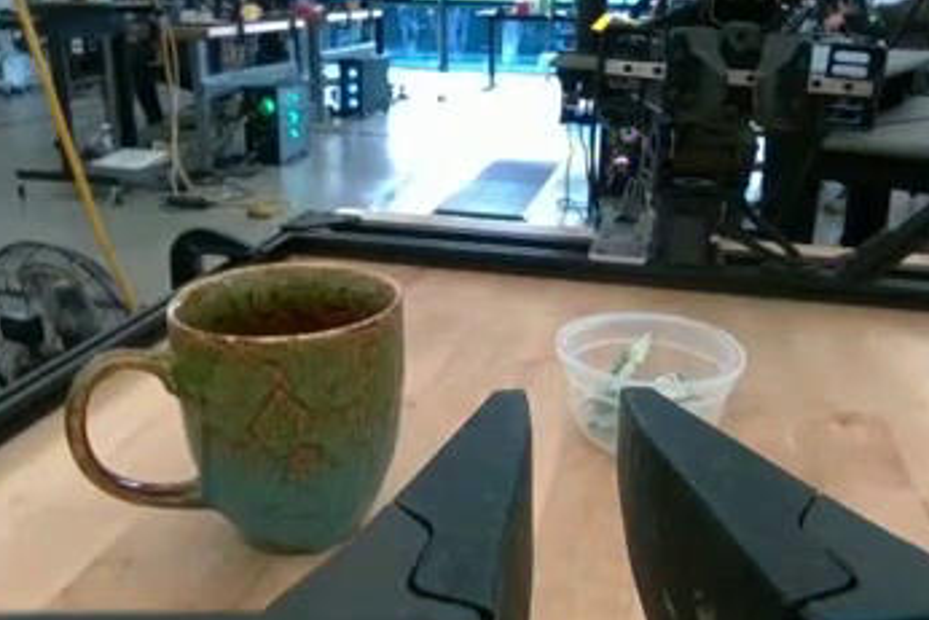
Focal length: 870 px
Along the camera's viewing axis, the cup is 14in out.
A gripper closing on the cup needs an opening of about 4in.
